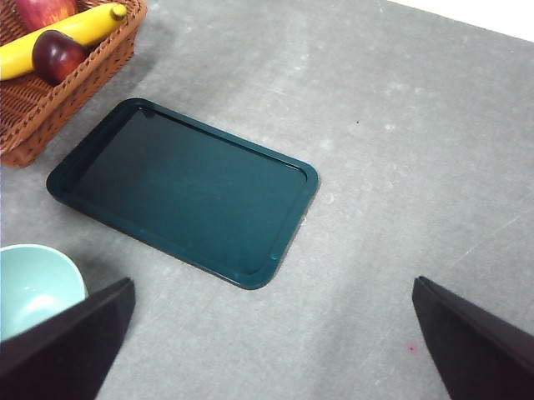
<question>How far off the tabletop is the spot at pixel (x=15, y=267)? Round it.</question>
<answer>Relative to the tabletop, the height of the spot at pixel (x=15, y=267) is 0.03 meters.</answer>
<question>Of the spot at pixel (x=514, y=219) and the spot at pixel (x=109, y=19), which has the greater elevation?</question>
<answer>The one that's higher is the spot at pixel (x=109, y=19).</answer>
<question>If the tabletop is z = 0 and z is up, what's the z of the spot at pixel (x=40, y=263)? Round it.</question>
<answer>Measured up from the tabletop, the spot at pixel (x=40, y=263) is at 0.03 meters.</answer>
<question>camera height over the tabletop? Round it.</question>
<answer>The camera is 0.35 meters above the tabletop.</answer>
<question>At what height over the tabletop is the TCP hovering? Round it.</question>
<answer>The tool tip's height over the tabletop is 0.23 meters.</answer>
